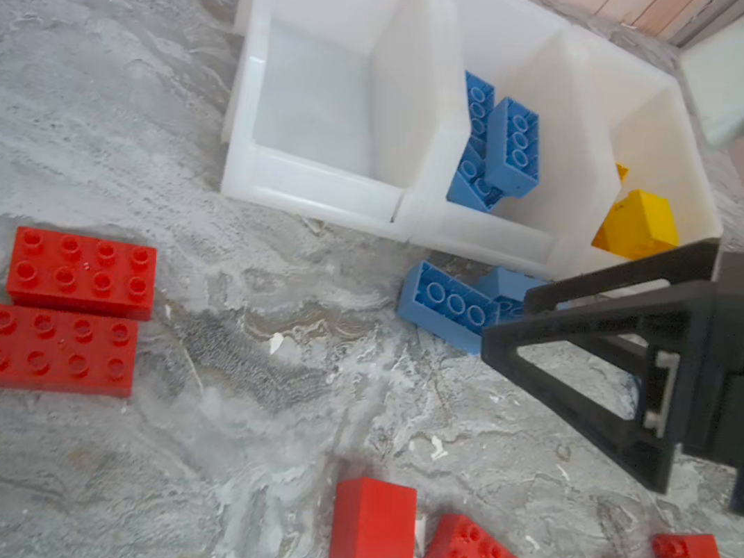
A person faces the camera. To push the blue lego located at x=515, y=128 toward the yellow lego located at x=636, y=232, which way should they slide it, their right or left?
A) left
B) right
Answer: A
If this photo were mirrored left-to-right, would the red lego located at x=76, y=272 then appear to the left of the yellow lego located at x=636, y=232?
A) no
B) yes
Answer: A
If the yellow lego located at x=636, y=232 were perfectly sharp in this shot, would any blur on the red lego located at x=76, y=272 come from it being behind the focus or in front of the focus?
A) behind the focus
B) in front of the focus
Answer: B
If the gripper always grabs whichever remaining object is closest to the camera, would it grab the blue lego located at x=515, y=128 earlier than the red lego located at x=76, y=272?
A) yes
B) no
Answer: B
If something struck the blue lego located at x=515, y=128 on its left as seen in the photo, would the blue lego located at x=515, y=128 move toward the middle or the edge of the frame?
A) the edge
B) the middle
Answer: A
